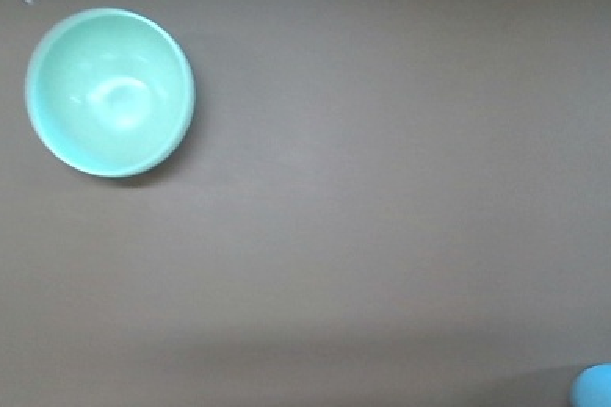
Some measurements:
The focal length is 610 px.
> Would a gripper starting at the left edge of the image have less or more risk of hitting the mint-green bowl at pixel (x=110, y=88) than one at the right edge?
More
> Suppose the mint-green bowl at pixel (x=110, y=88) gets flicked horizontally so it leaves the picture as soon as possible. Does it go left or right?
Left
